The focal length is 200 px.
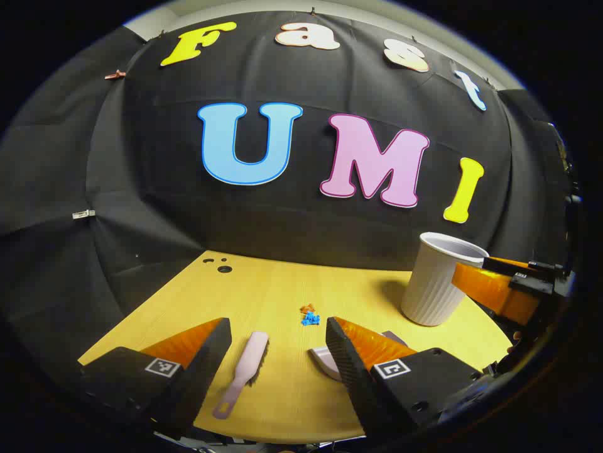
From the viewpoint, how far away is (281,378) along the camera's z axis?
0.908 feet

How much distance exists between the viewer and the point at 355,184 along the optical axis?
0.617 meters

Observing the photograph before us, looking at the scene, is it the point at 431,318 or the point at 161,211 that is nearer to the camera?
the point at 431,318

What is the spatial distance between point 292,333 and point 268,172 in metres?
0.515

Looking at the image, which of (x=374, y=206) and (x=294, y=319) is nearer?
(x=294, y=319)

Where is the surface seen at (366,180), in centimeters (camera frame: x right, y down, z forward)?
(21.2, -16.7, 60.9)

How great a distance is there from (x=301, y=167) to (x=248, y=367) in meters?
0.596

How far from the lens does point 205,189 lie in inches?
24.43

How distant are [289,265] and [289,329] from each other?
1.166ft

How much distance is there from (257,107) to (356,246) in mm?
631

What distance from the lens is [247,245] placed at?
73.0cm

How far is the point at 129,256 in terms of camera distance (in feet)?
1.821

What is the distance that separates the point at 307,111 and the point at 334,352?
631 millimetres

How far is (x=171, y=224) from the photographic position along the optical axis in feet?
2.206

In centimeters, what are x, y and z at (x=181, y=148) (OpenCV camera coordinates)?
(-39.8, -30.6, 54.5)

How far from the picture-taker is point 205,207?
651mm

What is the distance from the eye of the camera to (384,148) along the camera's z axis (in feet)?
1.835

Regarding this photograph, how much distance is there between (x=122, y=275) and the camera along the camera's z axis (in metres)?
0.515

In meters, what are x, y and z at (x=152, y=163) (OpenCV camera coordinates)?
(-0.540, -0.273, 0.556)

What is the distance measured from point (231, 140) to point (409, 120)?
595 millimetres
